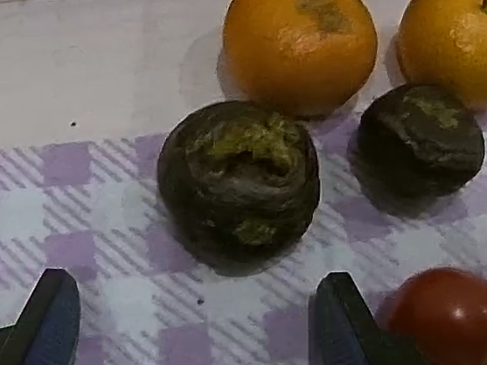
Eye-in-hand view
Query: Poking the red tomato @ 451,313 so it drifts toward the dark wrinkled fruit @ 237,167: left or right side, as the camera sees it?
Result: Right
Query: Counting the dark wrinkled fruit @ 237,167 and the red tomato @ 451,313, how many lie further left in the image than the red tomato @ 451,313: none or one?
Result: One
